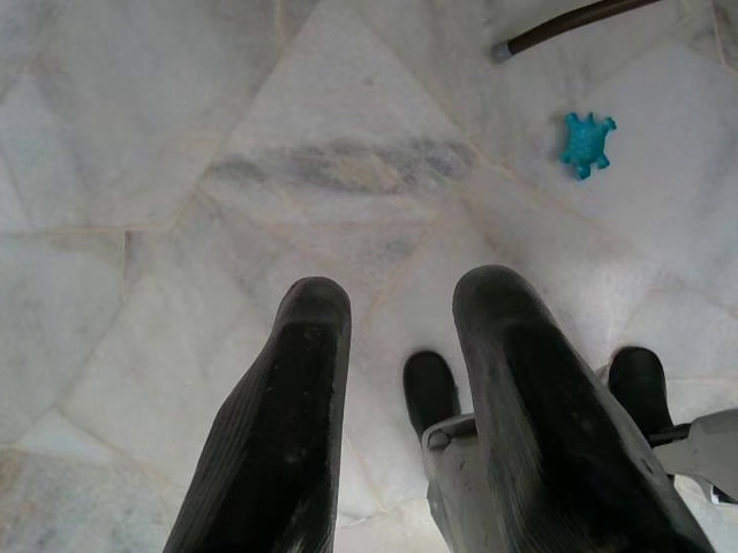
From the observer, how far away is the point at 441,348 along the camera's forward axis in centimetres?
64.4

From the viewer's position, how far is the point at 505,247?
64.6 cm

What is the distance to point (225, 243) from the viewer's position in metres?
0.66

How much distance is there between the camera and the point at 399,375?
0.64 metres

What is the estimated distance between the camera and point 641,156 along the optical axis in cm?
64.2

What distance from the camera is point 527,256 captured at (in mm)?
644

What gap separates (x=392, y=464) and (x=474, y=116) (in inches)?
19.45

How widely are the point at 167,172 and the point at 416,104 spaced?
36.9cm

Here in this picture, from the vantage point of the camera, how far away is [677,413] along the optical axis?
63.6 centimetres

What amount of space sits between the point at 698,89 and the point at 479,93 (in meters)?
0.30

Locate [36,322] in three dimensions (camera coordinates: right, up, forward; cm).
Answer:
(-49.0, -6.1, 67.1)

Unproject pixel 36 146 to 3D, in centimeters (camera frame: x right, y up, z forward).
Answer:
(-50.1, 19.7, 68.5)

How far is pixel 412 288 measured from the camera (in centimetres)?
64.9

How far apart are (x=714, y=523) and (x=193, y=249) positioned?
802 mm

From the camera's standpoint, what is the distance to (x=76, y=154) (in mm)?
681

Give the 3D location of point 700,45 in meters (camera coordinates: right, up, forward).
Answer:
(0.451, 0.326, 0.648)

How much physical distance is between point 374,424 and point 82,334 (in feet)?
1.43

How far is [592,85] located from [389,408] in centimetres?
52.8
